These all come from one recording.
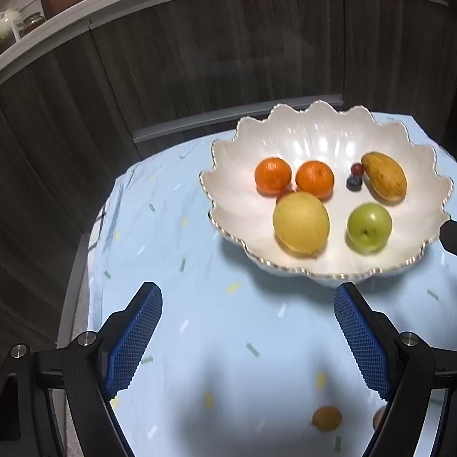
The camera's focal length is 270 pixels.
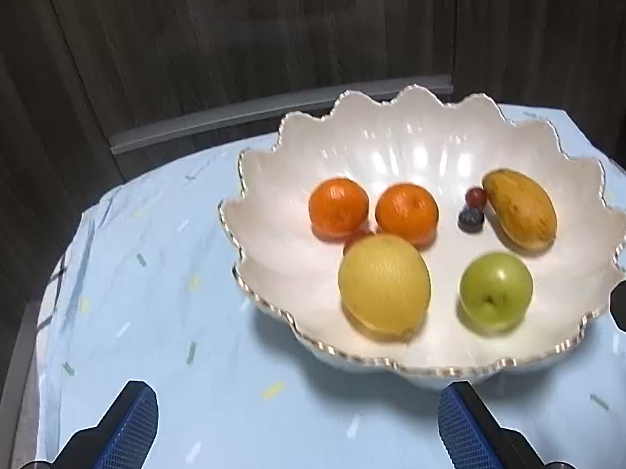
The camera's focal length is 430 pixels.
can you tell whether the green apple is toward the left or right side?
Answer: right
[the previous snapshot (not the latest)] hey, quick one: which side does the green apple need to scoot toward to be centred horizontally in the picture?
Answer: left
